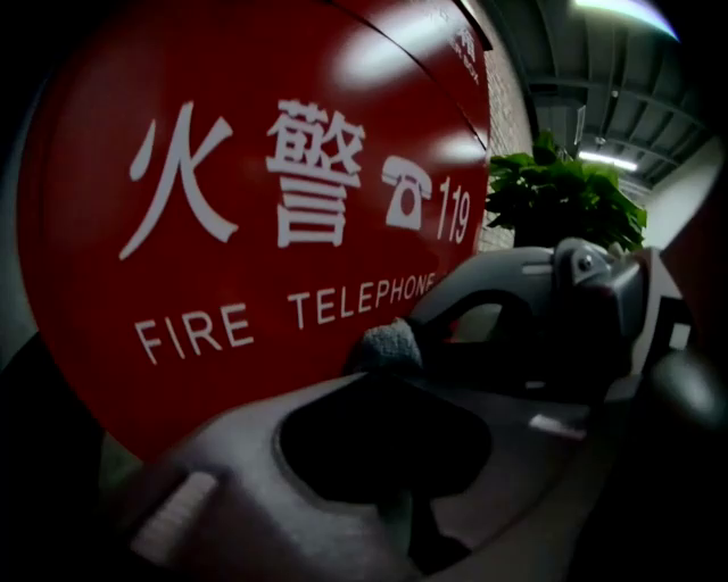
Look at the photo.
the point at (423,141) camera range (inches)	3.4
dist the point at (477,205) to the point at (245,382) (inches)	9.8
distance from the point at (239,225) to the point at (239,296) (inches)	1.0
the point at (444,194) camera depth (inches)	4.6
the point at (477,205) depth (inches)	6.5
